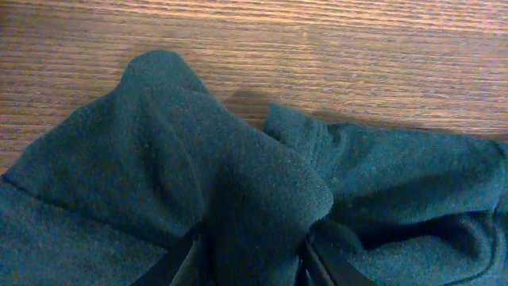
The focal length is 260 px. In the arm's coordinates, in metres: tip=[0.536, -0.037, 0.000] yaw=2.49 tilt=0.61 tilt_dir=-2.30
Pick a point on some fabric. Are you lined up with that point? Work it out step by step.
Fabric: pixel (152, 165)
Going straight down, the gripper lands at: (252, 235)
Error right in the picture ~ -0.039 m
Error up in the picture ~ 0.024 m
Picture right, in the arm's axes = (cos(yaw), sin(yaw)) = (cos(2.49), sin(2.49)) = (-0.795, 0.606)
Picture up, in the arm's axes = (-sin(yaw), cos(yaw)) = (-0.606, -0.795)
Move = error right * picture right + error up * picture up = -0.039 * (-0.795, 0.606) + 0.024 * (-0.606, -0.795) = (0.016, -0.043) m
Target = tip + move = (0.536, -0.037) + (0.016, -0.043) = (0.552, -0.080) m
Distance to move = sqrt(0.016**2 + (-0.043)**2) = 0.046 m
Lined up (within 0.02 m)? 0.046 >= 0.02, so no
